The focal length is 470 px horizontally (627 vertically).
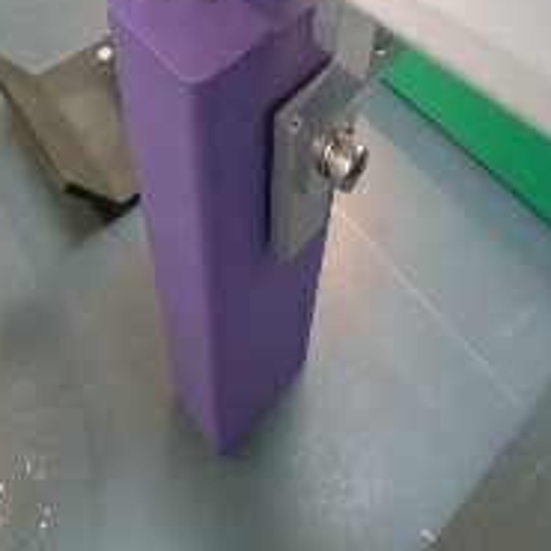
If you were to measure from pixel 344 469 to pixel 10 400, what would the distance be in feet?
0.53

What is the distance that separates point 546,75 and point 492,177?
0.850ft

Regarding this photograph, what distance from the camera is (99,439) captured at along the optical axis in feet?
0.69

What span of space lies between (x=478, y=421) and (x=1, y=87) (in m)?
0.29

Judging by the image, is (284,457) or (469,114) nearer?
(284,457)

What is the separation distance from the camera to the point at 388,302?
0.831 ft

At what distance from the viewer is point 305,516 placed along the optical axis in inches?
7.89

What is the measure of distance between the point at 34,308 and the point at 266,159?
167 mm

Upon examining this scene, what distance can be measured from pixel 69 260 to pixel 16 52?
0.17 meters

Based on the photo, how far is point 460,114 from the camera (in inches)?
11.91

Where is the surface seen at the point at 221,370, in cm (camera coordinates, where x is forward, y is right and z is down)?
(17.8, -2.1, 2.8)

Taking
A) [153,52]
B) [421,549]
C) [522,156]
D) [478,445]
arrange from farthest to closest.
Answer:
[522,156]
[478,445]
[421,549]
[153,52]

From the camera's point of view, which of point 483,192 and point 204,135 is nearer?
point 204,135

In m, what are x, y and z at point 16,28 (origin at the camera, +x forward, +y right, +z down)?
(0.352, -0.204, -0.146)

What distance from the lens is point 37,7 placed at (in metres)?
0.37

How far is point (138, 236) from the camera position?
0.867 ft

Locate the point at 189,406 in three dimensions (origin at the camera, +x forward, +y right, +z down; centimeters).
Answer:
(21.6, -4.1, 4.6)

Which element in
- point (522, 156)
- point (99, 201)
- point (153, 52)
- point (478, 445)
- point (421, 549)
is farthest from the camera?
point (522, 156)

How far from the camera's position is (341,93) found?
0.12 meters

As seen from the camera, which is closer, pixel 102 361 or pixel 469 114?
pixel 102 361

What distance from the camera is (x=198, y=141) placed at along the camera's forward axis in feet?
0.38

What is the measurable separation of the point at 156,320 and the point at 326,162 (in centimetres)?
14.3

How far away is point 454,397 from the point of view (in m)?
0.23
